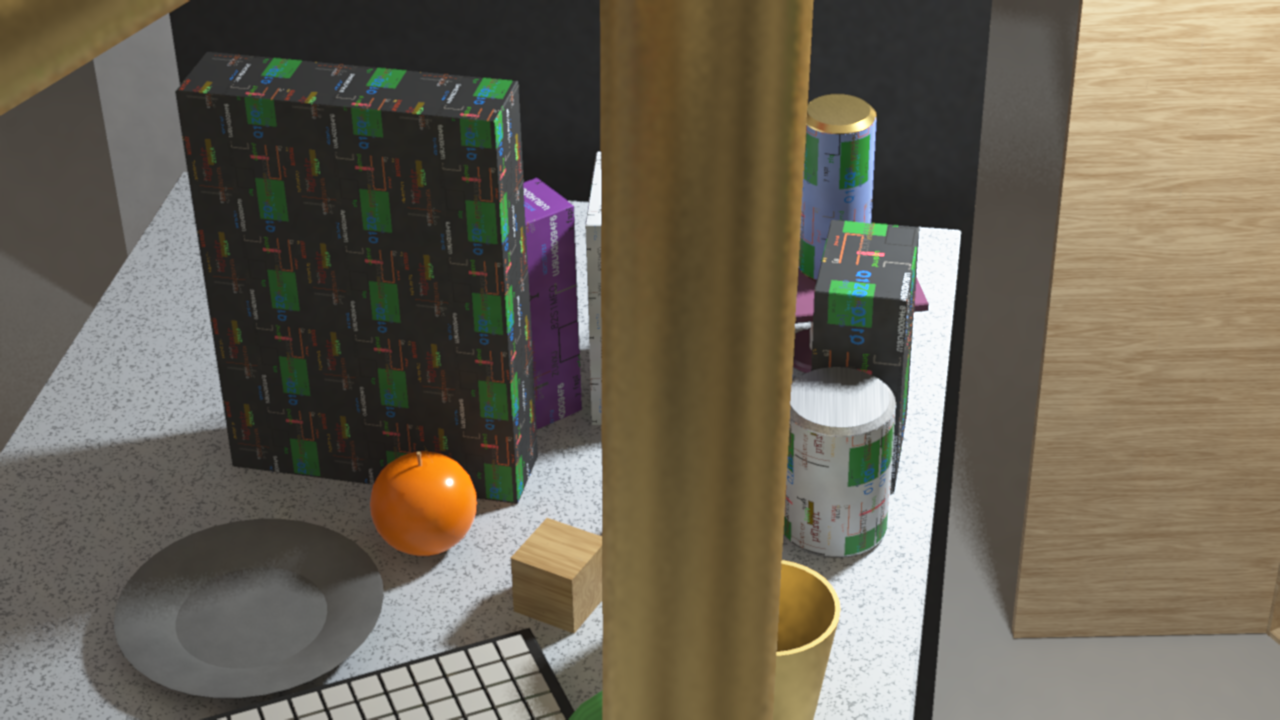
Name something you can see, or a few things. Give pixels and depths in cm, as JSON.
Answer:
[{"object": "block", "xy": [558, 575], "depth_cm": 142.8}, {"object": "can", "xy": [838, 462], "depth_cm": 145.6}]

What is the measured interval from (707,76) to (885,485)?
693 mm

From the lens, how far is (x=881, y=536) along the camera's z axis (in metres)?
1.513

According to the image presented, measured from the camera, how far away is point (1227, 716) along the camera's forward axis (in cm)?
241.7

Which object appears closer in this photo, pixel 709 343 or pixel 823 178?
pixel 709 343

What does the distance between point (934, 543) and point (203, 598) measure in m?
0.834

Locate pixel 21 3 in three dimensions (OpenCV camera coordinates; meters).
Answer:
(-0.200, -0.115, 0.726)

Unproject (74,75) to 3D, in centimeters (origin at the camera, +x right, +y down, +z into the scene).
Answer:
(-91.6, -46.1, 364.2)

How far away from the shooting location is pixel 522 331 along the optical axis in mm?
1513

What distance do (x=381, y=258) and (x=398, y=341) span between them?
0.214 feet

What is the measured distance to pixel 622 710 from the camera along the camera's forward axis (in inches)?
41.04

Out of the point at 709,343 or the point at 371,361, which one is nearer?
the point at 709,343

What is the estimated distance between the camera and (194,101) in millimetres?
1424

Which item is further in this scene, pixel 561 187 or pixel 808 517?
pixel 561 187

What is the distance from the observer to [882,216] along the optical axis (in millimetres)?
1900

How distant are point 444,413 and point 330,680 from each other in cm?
20.7

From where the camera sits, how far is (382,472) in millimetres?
1502

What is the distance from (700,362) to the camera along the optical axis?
912 millimetres
